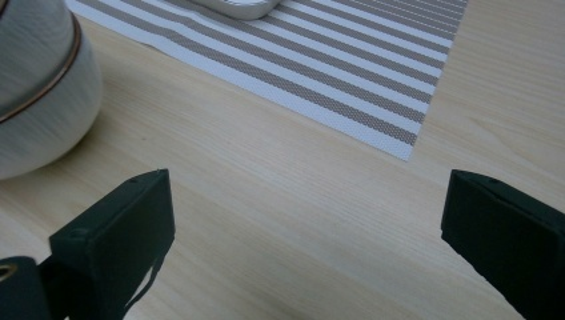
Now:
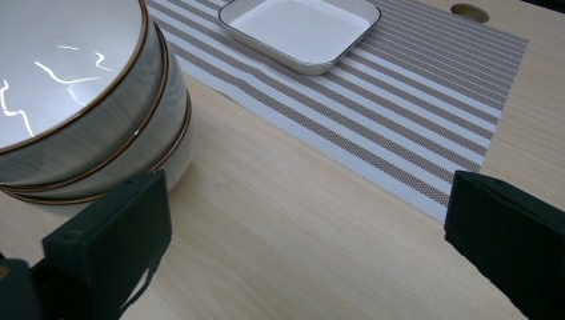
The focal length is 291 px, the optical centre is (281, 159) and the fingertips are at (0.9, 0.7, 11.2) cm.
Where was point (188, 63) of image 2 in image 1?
[111, 17]
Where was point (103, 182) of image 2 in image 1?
out of view
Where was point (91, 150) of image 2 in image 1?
out of view
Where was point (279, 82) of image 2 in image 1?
[213, 29]
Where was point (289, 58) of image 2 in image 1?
[220, 1]
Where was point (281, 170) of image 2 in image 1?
[215, 117]
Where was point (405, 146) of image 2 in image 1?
[352, 82]
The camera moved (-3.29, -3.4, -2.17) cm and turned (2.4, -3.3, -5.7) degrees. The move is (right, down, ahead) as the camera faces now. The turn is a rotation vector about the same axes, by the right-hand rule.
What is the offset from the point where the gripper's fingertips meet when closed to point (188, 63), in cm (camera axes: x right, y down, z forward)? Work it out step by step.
Same point in image 1: (111, 17)
Lens distortion: small
Without the rotation = (111, 17) rotated by (-2.4, 3.3, 5.7) degrees = (149, 21)
Parallax in y = 21 - 63 = -42 px
Pixels from centre = 21 - 159 = -138 px
Depth = (focal length * move down - pixels from centre * move ahead) / parallax = (291 * (-3.4) - (-138) * (-2.17)) / (-42) = (-989.4 - 299.46) / (-42) = -1288.86 / (-42) = 30.7 cm
Right of the camera = (x - centre x) * depth / focal length = (188 - 281) * 30.7 / 291 = -9.8 cm
Down from the camera = (y - centre y) * depth / focal length = (63 - 159) * 30.7 / 291 = -10.1 cm
From the fingertips = (right, down, depth) - fingertips = (-9.8, -10.1, 30.7) - (0.9, 0.7, 11.2) = (-10.7, -10.8, 19.5) cm
Between the fingers? no
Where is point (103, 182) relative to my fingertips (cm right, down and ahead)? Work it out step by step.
Same point in image 1: out of view, so can't triangulate
Estimated depth ≈ 13.9 cm
Right of the camera = (x - centre x) * depth / focal length = (103 - 281) * 13.9 / 291 = -8.5 cm
Down from the camera = (y - centre y) * depth / focal length = (182 - 159) * 13.9 / 291 = 1.1 cm
From the fingertips = (right, down, depth) - fingertips = (-8.5, 1.1, 13.9) - (0.9, 0.7, 11.2) = (-9.4, 0.4, 2.7) cm
Between the fingers? no
